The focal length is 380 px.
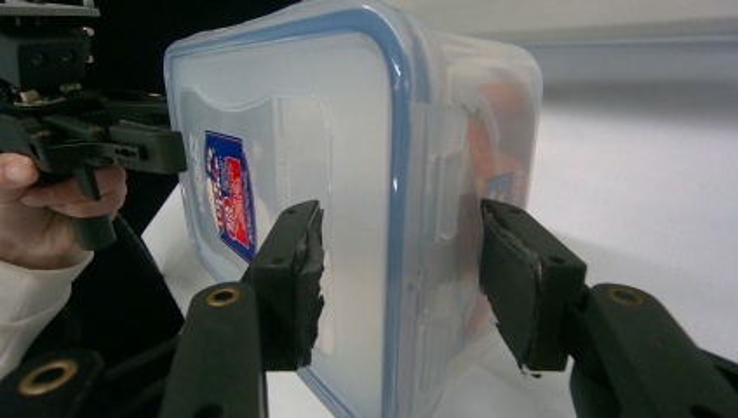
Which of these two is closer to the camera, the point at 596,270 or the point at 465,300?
the point at 465,300

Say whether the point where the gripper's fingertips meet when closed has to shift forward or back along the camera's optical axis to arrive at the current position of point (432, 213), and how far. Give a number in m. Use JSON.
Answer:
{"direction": "back", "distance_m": 0.031}

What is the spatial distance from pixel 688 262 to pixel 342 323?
137 millimetres

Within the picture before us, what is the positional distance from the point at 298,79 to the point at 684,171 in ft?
0.536

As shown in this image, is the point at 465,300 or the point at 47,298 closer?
the point at 465,300

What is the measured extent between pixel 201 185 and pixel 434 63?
0.178 m

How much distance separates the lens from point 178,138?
0.667 feet

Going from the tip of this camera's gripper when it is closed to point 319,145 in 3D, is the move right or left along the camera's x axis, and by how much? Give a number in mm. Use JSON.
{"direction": "left", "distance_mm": 22}

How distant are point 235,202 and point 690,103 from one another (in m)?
0.212

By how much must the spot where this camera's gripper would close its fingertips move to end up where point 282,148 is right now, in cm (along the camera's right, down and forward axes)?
(-3.7, -2.6, 1.1)

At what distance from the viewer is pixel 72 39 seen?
0.236 m

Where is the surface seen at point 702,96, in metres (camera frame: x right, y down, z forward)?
(0.148, -0.050, 0.166)

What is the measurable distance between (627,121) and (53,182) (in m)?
0.328

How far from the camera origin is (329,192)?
100 millimetres

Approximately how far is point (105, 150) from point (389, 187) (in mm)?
195

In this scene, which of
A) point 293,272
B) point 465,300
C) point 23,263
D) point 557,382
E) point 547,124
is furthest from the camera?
point 23,263

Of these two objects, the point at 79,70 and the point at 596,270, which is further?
the point at 79,70

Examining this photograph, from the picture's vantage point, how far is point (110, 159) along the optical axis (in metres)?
0.211

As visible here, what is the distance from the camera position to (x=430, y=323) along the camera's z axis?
9.0 cm

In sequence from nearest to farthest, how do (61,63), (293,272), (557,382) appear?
(293,272) → (557,382) → (61,63)

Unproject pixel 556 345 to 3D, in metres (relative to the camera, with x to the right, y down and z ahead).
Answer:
(0.035, 0.026, 0.071)

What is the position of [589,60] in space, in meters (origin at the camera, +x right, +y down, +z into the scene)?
(0.123, -0.082, 0.208)

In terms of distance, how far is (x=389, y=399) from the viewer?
0.306 ft

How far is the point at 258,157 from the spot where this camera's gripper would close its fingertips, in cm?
6.7

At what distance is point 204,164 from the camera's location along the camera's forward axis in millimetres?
202

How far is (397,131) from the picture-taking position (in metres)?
0.075

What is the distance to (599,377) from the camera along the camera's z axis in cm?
6.1
